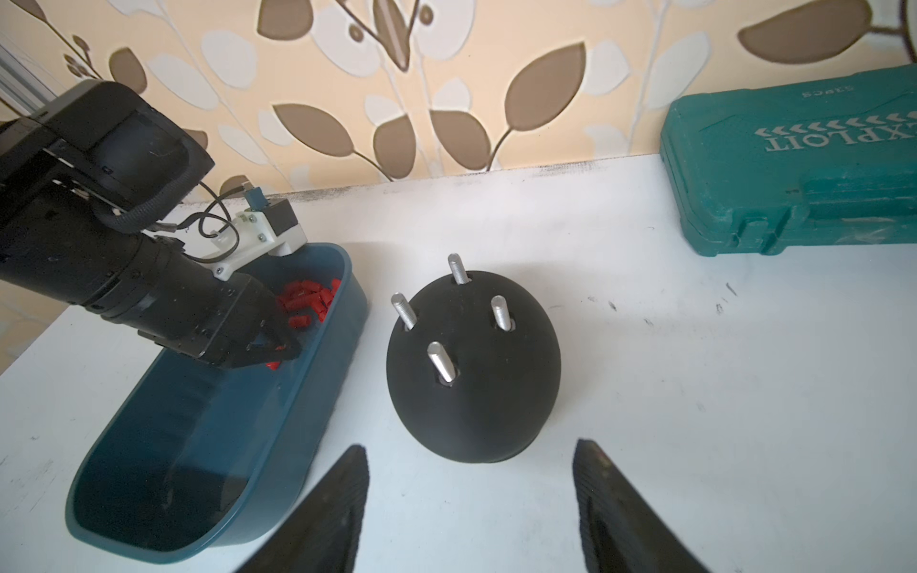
Operator: Aligning with the blue tray at x=189, y=478. Lateral correction? Vertical correction?
A) right 25.1 cm; up 18.9 cm
B) left 25.1 cm; down 18.9 cm
C) left 25.1 cm; up 18.9 cm
D) right 25.1 cm; down 18.9 cm
Robot: B
Operator: Aligning with the green tool case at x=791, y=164. Lateral correction? Vertical correction?
A) right 27.7 cm; down 4.9 cm
B) left 27.7 cm; down 4.9 cm
C) left 27.7 cm; up 4.9 cm
D) right 27.7 cm; up 4.9 cm
Robot: D
Operator: Does the TCP fall short of the blue tray at x=189, y=478 after 5 cm along its heading?
A) No
B) Yes
Robot: B
Operator: Depth reading at the green tool case?
A) 27.5 cm
B) 8.9 cm
C) 15.7 cm
Robot: A
